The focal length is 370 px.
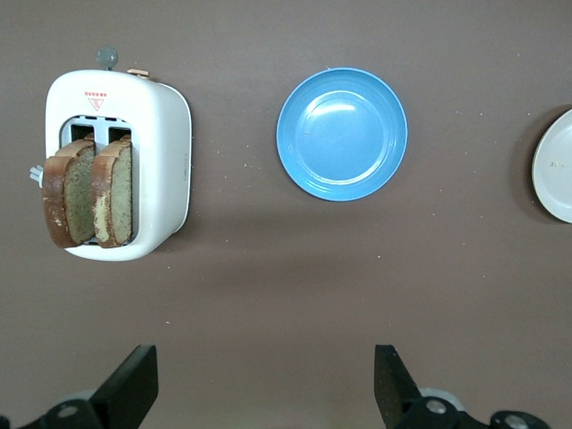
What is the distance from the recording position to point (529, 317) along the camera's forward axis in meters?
0.657

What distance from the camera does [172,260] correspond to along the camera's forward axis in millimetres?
617

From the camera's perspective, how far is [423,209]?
60.9 cm

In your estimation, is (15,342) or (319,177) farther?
(15,342)

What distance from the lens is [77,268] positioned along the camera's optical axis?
2.021ft

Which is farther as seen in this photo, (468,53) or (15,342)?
(15,342)

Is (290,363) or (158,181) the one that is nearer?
(158,181)

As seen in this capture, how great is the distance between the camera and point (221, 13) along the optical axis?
0.537 m

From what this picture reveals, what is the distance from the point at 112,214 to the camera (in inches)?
14.72

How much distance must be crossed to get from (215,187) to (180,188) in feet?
0.255

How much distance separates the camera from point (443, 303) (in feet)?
2.123

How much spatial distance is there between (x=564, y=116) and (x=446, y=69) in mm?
199

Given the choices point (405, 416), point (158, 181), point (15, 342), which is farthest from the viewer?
point (15, 342)

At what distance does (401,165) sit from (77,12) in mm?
535

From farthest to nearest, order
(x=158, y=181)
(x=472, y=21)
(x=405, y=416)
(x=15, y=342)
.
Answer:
(x=15, y=342)
(x=472, y=21)
(x=158, y=181)
(x=405, y=416)

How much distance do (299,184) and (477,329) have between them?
42.2 centimetres

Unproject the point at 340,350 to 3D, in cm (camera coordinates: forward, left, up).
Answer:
(66.1, -9.8, -24.3)

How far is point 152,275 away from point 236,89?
0.334 meters

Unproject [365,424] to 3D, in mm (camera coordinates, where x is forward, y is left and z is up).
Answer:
(696, -150, -399)

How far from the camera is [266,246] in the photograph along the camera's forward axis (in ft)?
2.021

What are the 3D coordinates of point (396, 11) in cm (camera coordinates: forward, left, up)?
(54.3, -16.5, 30.1)

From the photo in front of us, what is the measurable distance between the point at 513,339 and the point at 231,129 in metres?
0.624

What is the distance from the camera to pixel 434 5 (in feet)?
1.778
